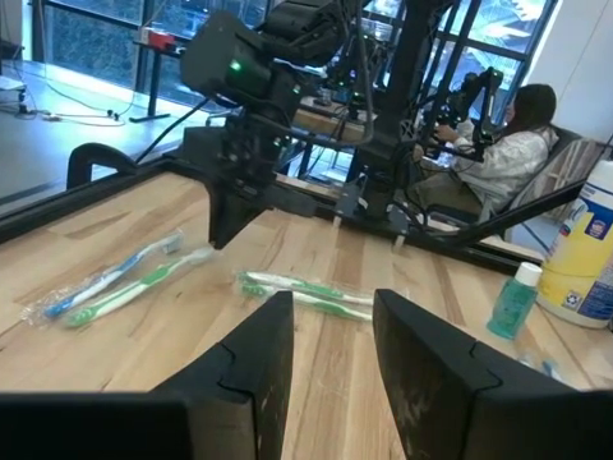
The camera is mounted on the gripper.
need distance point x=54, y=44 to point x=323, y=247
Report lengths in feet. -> 17.7 ft
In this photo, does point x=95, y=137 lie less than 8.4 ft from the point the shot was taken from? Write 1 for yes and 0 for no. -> 0
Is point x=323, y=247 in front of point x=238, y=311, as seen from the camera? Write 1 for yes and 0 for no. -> 0
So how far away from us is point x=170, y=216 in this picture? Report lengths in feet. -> 1.8 ft
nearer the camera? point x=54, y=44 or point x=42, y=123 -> point x=42, y=123
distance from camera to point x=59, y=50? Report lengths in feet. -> 15.2 ft
